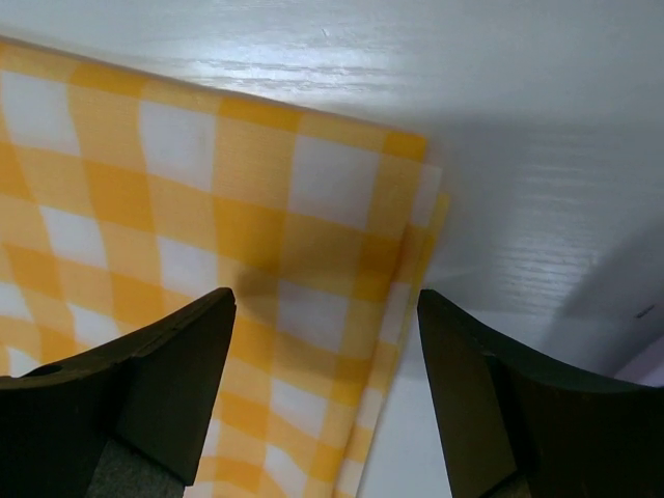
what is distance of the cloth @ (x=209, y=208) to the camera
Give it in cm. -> Roughly 14.4 cm.
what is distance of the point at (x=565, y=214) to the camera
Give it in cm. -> Roughly 12.1 cm.
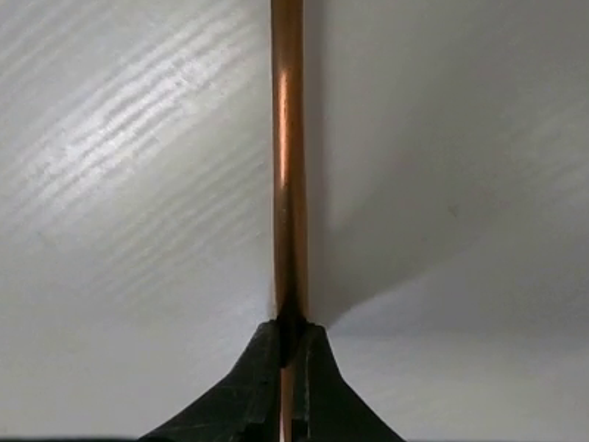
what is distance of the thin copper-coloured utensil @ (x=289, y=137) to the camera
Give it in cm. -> Roughly 12.6 cm.
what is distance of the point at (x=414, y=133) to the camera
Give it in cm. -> Roughly 12.4 cm.
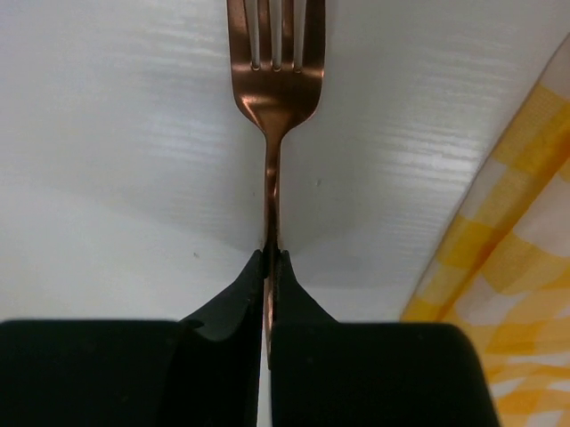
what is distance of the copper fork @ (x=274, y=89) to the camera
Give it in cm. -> Roughly 10.2 cm.
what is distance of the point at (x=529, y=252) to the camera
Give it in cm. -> Roughly 11.9 cm.
